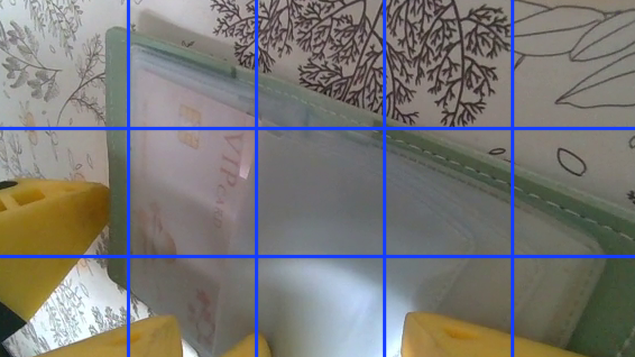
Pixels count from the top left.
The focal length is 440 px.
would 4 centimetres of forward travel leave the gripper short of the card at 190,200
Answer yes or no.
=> yes
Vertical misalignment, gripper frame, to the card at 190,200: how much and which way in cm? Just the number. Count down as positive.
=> -0.3
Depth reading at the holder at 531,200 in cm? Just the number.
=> 7.9
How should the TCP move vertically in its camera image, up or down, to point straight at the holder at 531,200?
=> up
